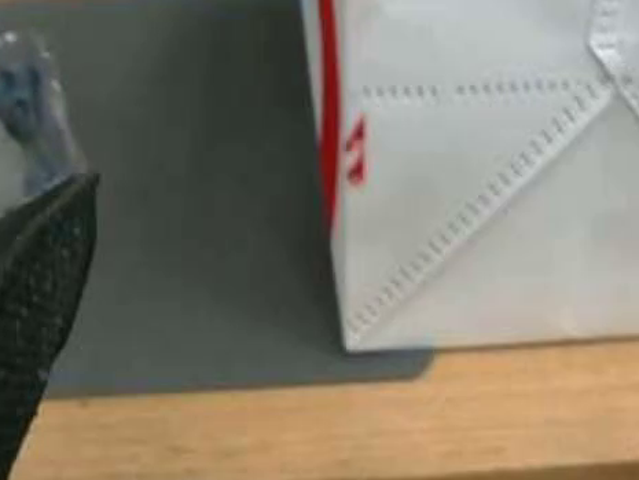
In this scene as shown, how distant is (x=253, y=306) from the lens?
31.8cm

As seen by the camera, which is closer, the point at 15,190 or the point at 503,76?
the point at 503,76

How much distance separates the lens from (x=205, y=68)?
0.489 meters

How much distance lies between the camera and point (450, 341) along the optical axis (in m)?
0.286

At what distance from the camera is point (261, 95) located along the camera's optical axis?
45.8 cm

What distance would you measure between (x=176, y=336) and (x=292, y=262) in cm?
6.4

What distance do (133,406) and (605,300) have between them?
19.8cm

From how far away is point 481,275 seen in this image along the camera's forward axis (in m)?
0.271

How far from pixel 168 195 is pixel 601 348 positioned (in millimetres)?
234

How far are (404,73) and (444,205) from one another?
0.045 metres

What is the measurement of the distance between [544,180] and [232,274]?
155 millimetres

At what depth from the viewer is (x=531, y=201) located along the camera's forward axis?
0.256 metres

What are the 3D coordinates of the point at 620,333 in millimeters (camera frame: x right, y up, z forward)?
(128, -29, 286)

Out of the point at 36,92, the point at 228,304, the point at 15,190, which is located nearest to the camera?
the point at 228,304

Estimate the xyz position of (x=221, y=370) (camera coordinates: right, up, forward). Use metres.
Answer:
(-0.042, -0.042, 0.293)

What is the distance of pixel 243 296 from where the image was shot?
1.059ft

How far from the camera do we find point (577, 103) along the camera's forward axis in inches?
9.38

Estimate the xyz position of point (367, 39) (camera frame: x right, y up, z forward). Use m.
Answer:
(0.017, 0.052, 0.227)

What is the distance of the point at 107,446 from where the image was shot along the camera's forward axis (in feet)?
0.890

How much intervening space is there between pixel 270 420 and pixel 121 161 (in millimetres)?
194

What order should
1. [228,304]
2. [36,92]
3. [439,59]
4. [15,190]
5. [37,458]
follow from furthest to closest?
[36,92]
[15,190]
[228,304]
[37,458]
[439,59]

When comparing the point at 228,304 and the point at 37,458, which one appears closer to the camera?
the point at 37,458

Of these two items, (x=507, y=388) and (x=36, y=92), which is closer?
(x=507, y=388)
